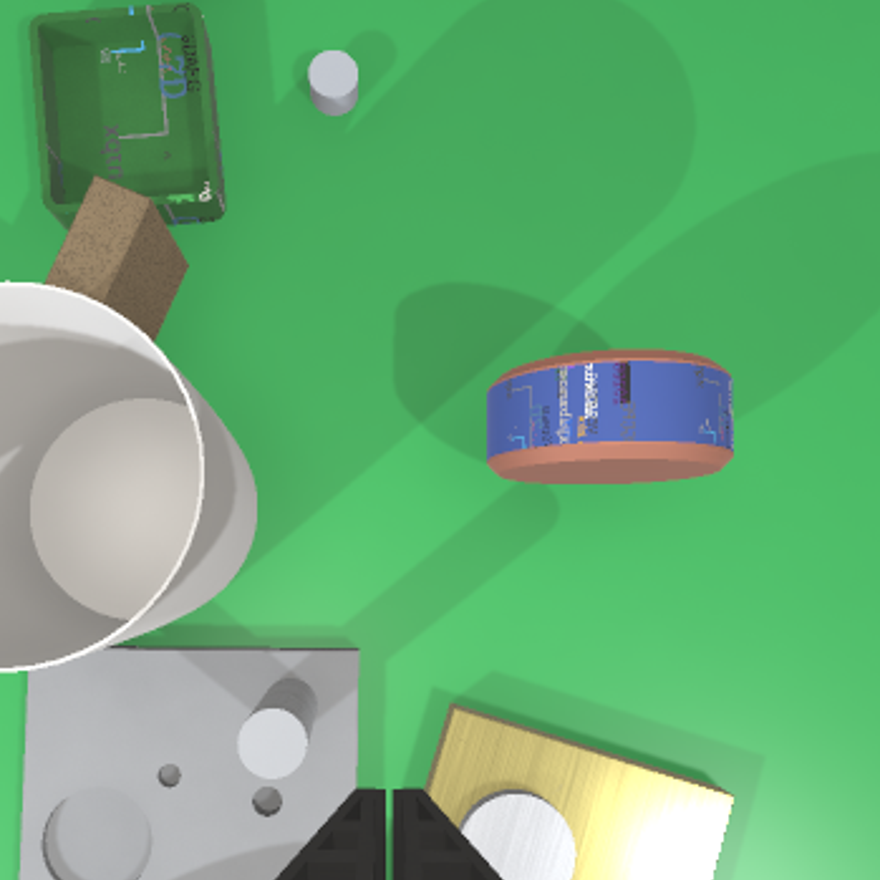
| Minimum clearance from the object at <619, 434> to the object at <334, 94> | 0.140 m |
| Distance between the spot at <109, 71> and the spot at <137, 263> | 0.113 m |
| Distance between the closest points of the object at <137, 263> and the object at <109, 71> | 0.008 m |
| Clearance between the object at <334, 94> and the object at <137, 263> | 0.088 m |
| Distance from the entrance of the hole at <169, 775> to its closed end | 0.005 m |
